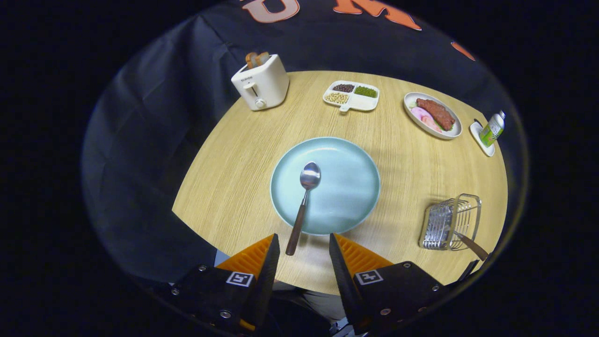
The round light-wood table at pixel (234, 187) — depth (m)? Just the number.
0.354
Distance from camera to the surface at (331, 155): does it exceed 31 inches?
No.
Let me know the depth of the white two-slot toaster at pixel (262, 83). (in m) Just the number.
0.361
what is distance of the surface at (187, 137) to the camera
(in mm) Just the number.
672
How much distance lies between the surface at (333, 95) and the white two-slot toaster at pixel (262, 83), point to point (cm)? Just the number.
22.3
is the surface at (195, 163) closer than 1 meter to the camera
Yes.
